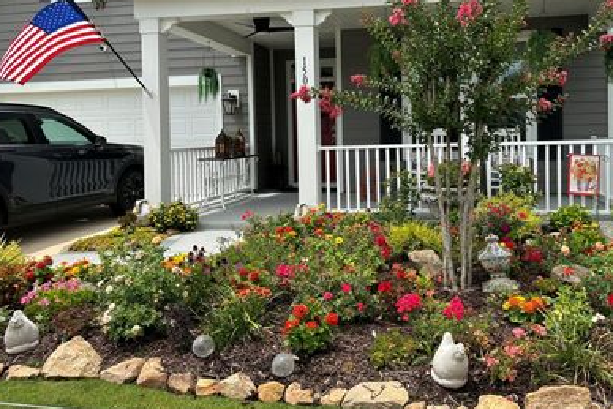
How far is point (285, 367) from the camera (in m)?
3.10
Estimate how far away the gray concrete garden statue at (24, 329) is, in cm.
350.6
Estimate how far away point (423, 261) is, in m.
4.68
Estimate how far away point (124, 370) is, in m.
3.23
